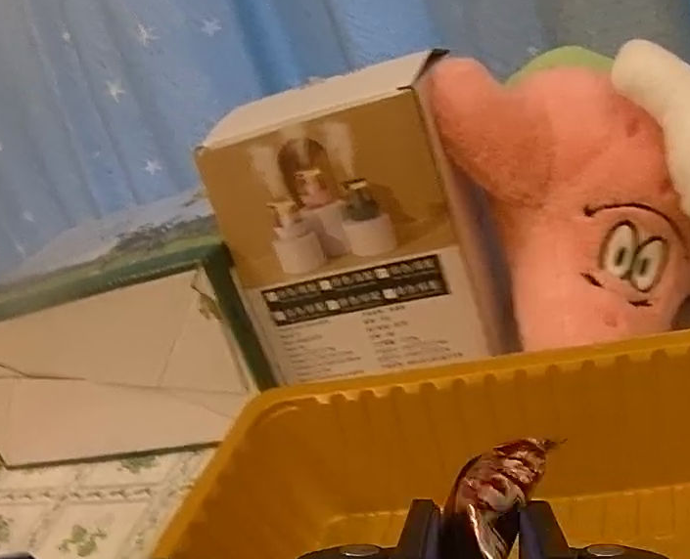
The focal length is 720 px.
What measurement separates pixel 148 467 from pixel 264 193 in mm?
208

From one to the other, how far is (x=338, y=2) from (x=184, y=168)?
28.4cm

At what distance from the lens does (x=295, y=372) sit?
17.89 inches

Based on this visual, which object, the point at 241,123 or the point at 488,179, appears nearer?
the point at 488,179

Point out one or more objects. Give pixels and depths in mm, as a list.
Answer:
- dark red foil-wrapped candy (491, 498): 138 mm

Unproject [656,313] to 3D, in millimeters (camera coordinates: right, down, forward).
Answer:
(160, 16, 356)

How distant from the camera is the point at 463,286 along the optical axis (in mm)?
398

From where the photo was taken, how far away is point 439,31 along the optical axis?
25.40 inches

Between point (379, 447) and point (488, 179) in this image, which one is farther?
point (488, 179)

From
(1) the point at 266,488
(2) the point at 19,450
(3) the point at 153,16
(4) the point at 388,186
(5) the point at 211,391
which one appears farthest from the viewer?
(3) the point at 153,16

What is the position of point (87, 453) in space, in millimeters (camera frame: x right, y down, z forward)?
(-194, 123, 509)

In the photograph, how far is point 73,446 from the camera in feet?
1.670

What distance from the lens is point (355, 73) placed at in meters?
0.430

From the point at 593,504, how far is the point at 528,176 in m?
0.174

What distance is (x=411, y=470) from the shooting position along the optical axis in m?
0.343

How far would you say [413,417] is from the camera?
1.095ft

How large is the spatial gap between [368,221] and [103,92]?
0.591 m

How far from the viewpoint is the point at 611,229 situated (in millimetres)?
367
